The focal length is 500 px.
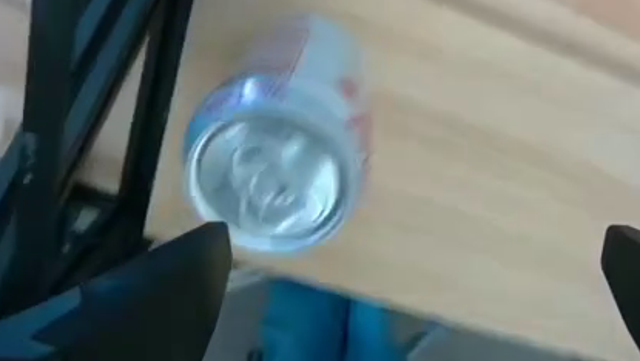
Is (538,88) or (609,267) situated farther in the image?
(538,88)

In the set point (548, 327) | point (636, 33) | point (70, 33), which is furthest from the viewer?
point (548, 327)

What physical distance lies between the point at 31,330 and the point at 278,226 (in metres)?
0.109

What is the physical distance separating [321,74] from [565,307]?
26.4cm

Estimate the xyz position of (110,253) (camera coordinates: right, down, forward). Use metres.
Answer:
(-0.124, 0.043, 0.315)

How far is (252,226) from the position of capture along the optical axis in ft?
0.567

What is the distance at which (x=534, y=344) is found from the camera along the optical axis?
14.00 inches

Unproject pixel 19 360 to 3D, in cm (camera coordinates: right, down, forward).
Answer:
(-3.1, 1.9, 5.6)

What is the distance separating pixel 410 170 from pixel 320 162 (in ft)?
0.470

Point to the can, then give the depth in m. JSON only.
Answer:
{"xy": [279, 141], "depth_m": 0.161}

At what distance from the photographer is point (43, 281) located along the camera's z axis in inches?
7.12

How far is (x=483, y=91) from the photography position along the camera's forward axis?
0.267 m

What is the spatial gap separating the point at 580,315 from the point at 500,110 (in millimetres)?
172

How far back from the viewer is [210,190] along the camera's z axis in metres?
0.169

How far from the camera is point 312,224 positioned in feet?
0.560

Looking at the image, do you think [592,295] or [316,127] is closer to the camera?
[316,127]

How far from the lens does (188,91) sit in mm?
284

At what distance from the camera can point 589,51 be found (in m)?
0.293
